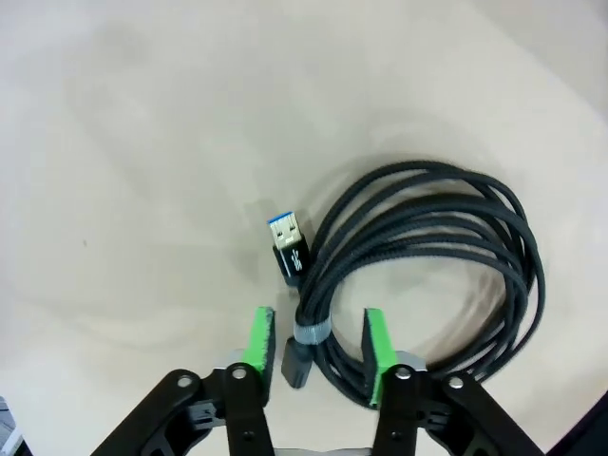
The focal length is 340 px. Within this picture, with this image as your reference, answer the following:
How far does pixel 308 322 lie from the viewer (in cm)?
15.6

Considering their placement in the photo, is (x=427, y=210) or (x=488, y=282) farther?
(x=488, y=282)

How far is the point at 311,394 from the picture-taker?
20.0 cm

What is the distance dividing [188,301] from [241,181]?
0.239 feet

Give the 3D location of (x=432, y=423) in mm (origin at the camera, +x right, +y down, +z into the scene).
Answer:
(40, 60, 93)

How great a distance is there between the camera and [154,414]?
0.08 meters

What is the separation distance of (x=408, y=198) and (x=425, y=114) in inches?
1.50

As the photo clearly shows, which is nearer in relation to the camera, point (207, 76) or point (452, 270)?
point (207, 76)

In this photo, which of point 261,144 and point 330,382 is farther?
point 330,382

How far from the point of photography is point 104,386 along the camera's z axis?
20.9 centimetres

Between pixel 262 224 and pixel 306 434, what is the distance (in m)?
0.16

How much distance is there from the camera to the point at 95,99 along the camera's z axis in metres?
0.13

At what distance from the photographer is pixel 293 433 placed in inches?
8.54

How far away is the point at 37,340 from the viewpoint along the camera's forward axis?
19.7 centimetres

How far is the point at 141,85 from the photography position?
0.435 feet

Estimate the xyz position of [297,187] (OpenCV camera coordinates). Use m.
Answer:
(-0.003, -0.021, 0.150)

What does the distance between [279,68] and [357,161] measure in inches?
2.01

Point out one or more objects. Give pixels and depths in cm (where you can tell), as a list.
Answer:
- blue-tipped metal plug (288, 243): 14.9 cm
- coiled black braided cable (517, 266)
